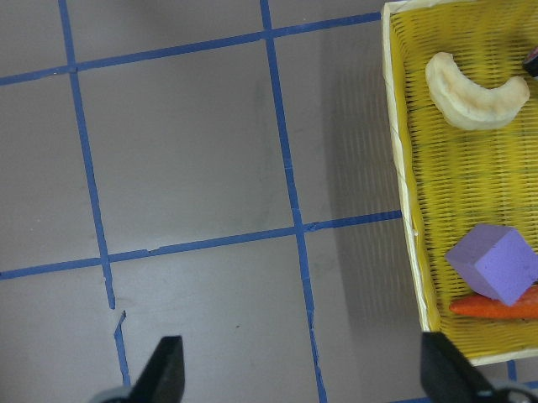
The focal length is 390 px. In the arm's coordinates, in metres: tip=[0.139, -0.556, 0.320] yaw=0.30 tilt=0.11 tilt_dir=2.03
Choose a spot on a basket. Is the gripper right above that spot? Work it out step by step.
Basket: pixel (462, 178)
Going straight down, the gripper lands at: (288, 252)
Gap right in the image: about 0.209 m
Gap up in the image: about 0.085 m
Image right, in the arm's axes = (cos(yaw), sin(yaw)) = (cos(0.30), sin(0.30)) = (0.955, 0.296)
Image up, in the arm's axes = (-sin(yaw), cos(yaw)) = (-0.296, 0.955)
Move = gap right * image right + gap up * image up = 0.209 * (0.955, 0.296) + 0.085 * (-0.296, 0.955) = (0.174, 0.143) m
Target = tip + move = (0.139, -0.556) + (0.174, 0.143) = (0.313, -0.413) m
Length of the move = sqrt(0.174^2 + 0.143^2) = 0.225 m
Lined up (within 0.02 m)? 0.225 >= 0.02, so no
